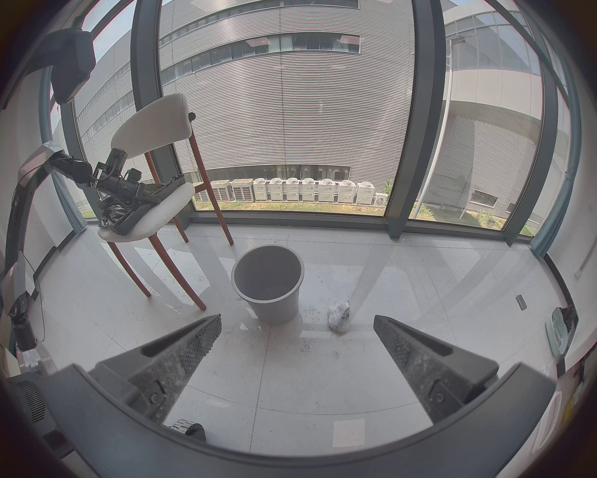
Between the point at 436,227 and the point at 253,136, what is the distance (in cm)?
134.0

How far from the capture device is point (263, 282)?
637mm

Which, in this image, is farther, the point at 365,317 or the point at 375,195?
the point at 375,195

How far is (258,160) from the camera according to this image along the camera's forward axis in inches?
34.36

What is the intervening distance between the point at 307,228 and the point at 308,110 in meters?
0.667

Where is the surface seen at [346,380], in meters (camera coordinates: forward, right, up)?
(0.407, 0.160, -0.457)

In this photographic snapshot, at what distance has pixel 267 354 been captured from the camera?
485 mm

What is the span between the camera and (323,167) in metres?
0.870

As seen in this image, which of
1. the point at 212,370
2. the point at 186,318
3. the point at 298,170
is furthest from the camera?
the point at 298,170

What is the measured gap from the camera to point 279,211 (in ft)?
3.543

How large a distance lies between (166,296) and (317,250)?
82.5 centimetres

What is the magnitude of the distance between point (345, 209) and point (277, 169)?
0.492 m

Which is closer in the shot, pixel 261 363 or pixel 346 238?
pixel 261 363

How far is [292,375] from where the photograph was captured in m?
0.431

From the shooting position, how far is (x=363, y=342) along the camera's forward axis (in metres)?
0.501

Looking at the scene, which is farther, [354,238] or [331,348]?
[354,238]

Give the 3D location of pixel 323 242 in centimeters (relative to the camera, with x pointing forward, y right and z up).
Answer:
(91.6, 15.0, -1.7)

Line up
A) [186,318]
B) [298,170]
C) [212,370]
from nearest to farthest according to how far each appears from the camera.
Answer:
[212,370]
[186,318]
[298,170]

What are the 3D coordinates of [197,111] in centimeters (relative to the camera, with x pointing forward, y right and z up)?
(67.7, -56.6, 72.9)

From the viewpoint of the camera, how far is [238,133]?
76.8cm

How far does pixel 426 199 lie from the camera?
0.895 m

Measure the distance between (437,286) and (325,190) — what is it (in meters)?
0.826

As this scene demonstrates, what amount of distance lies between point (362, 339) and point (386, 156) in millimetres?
911
